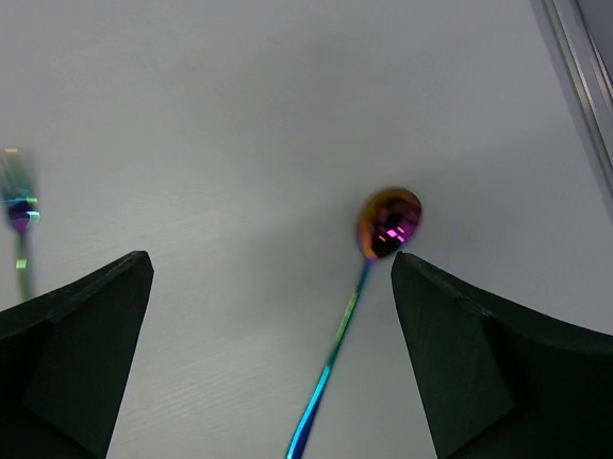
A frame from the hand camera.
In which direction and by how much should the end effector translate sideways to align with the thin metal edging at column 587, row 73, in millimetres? right by 231
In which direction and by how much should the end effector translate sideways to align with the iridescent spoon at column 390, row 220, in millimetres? right by 80
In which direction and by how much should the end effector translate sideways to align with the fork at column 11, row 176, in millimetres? left by 190
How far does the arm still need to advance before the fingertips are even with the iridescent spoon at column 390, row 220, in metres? 0.092
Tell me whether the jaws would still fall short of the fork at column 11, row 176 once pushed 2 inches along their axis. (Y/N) Y
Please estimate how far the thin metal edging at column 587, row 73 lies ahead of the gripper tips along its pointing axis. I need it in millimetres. 189
